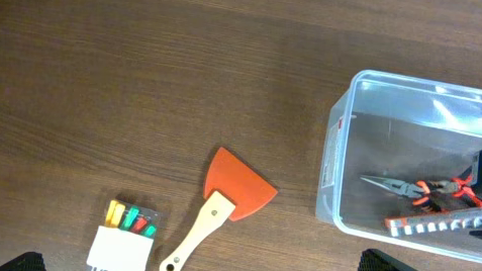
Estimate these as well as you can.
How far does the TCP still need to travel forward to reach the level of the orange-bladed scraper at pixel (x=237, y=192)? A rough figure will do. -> 12 inches
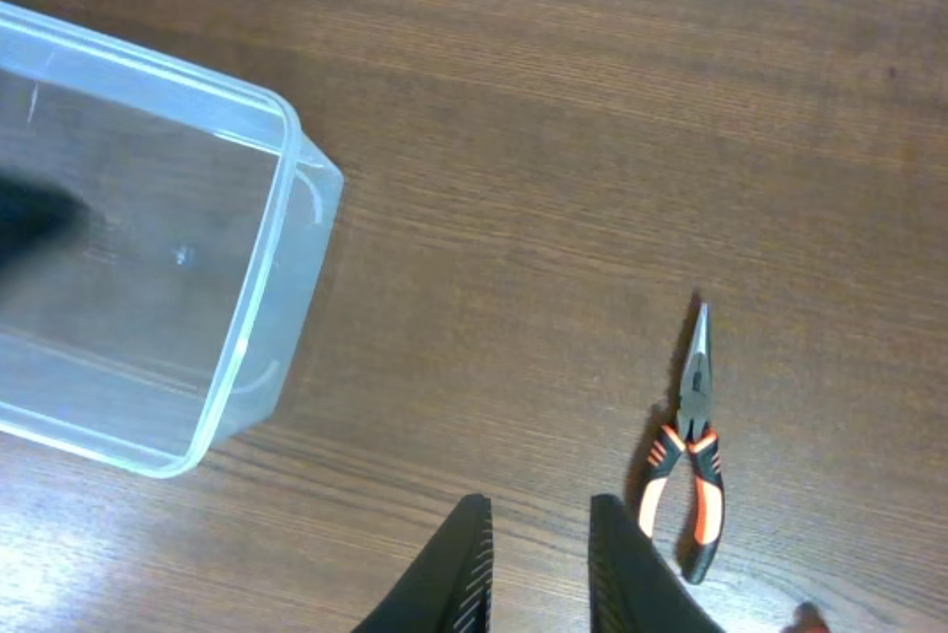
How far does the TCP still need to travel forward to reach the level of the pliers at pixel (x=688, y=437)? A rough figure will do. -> 8 inches
